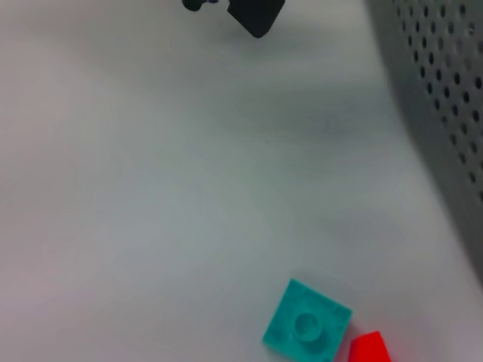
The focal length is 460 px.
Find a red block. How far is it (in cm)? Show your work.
Position in the image: (369, 349)
Endpoints: (350, 346), (386, 346)
Size in the image = 386 − 350 = 36 px
True size ≈ 1.7 cm
Distance = focal length × true size ÷ size in the image = 460 × 1.7 ÷ 36 = 21.7 cm
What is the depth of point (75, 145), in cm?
25.2
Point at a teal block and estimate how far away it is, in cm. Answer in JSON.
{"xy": [307, 329], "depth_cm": 21.5}
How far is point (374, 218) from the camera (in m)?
0.245
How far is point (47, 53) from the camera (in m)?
0.277
